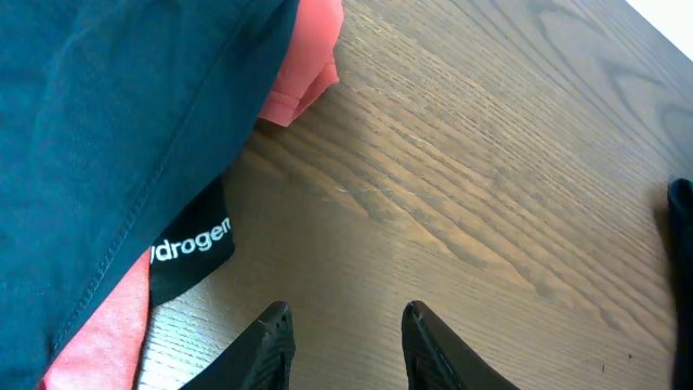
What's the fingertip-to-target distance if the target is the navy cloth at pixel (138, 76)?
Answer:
The fingertips are 13.7 cm from the navy cloth at pixel (138, 76).
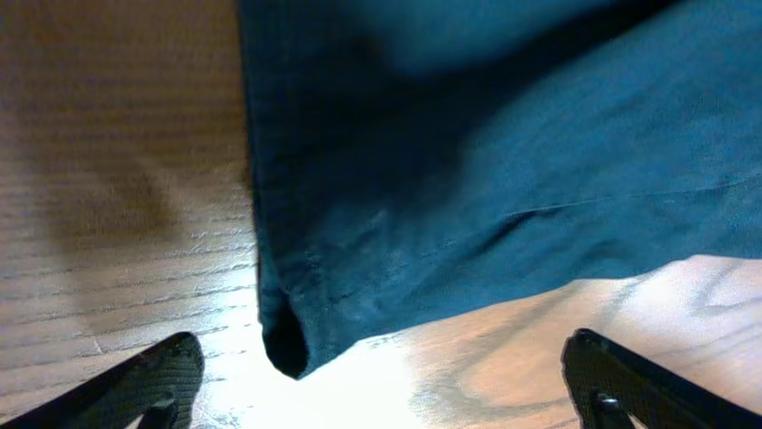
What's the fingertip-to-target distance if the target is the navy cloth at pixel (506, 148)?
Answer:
The fingertips are 9.7 cm from the navy cloth at pixel (506, 148).
